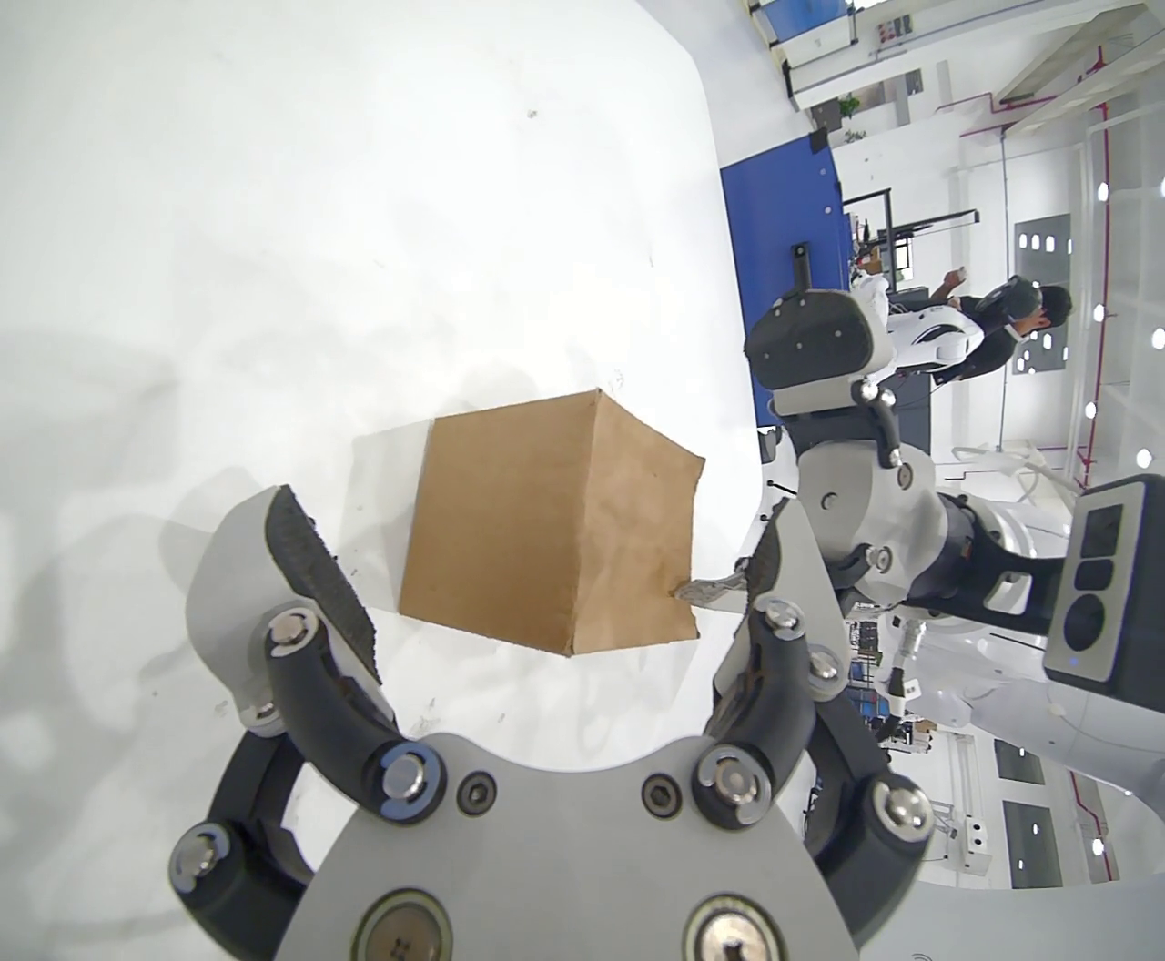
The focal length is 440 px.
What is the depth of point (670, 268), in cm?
40.3
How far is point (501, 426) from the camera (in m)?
0.150
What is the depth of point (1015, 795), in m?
4.381
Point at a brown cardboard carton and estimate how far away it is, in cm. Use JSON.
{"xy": [552, 525], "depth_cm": 13.1}
